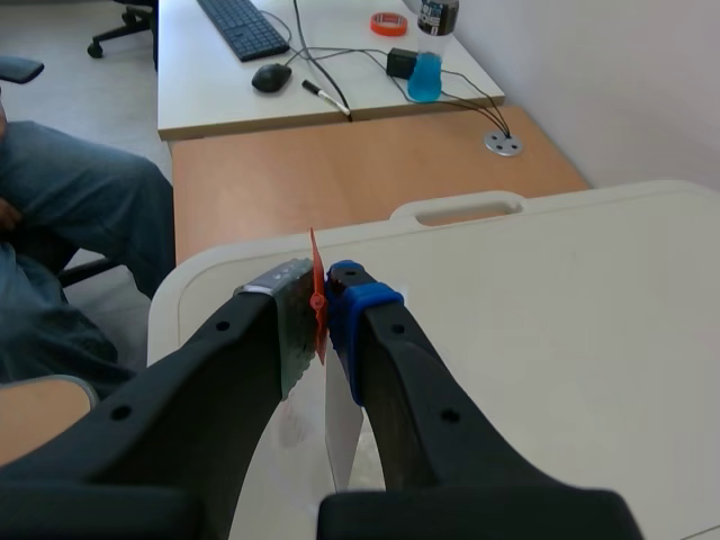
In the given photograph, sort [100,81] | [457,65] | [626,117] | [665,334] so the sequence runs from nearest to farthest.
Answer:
[665,334] → [626,117] → [457,65] → [100,81]

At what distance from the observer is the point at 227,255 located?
0.341 metres

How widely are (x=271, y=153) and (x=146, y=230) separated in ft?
1.524

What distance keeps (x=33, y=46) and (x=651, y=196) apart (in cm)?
295.2

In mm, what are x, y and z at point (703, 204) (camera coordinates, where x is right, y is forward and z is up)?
(331, 426, 62)

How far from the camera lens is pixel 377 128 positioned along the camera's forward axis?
827 millimetres

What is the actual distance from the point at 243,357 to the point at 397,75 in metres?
0.940

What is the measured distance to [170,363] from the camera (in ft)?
0.247

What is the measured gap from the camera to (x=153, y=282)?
1165 millimetres

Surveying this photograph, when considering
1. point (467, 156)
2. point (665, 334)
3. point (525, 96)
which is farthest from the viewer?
point (525, 96)

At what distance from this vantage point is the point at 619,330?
331mm

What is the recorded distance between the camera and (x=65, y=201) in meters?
0.920

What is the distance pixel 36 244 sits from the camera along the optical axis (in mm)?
945

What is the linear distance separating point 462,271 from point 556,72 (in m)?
0.639

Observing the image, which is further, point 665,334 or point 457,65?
point 457,65

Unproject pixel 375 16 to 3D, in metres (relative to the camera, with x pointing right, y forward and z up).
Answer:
(0.022, 1.085, 0.624)

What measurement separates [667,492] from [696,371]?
9.8 centimetres

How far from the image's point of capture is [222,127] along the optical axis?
0.797 metres

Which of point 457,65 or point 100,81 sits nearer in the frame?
point 457,65

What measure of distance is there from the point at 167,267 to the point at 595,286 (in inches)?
41.17

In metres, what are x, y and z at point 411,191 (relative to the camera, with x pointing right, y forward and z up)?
(0.073, 0.722, 0.124)

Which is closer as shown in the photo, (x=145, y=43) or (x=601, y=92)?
(x=601, y=92)

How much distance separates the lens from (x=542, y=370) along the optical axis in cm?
30.6
